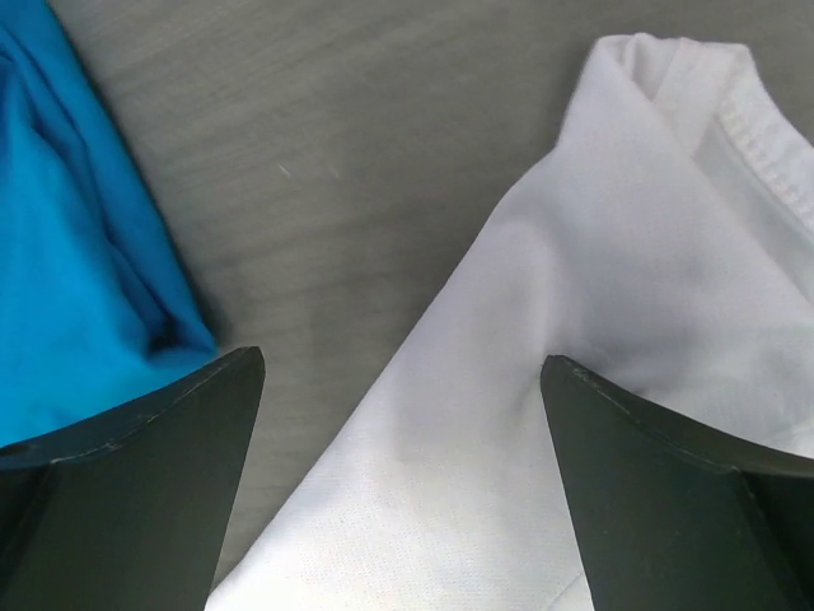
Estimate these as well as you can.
Input: What forward distance along the tool axis separates the fingertips from the white cloth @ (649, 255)? I need it in cm.
Output: 1.2 cm
Input: Before grasping the white cloth, should you move the gripper right? Yes or no?
Output: yes
